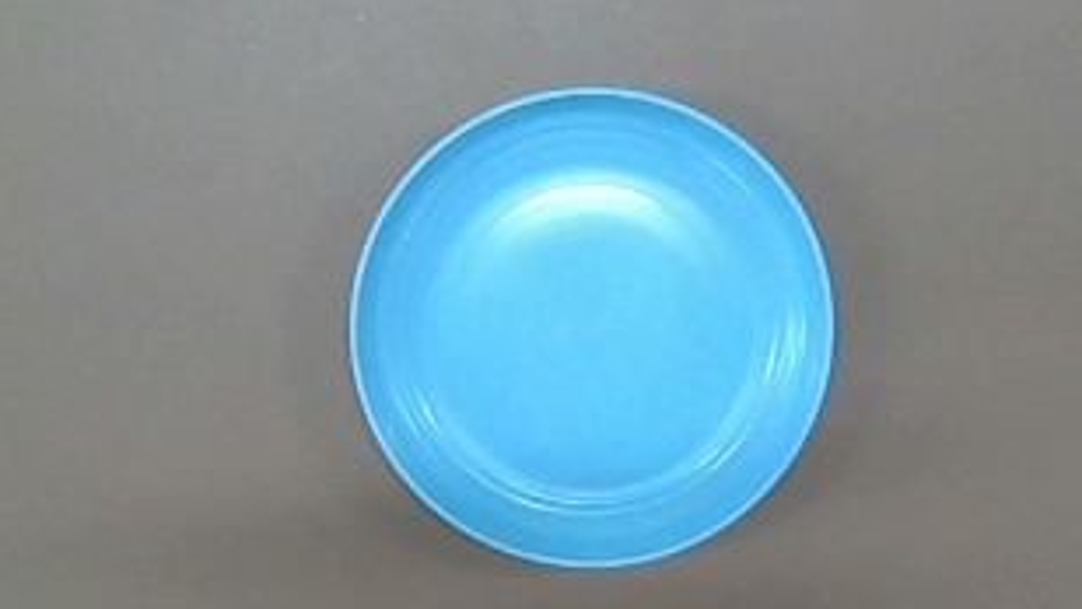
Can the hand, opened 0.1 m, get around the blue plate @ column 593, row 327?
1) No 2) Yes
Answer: 1) No
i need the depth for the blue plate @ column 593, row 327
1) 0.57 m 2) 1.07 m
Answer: 1) 0.57 m
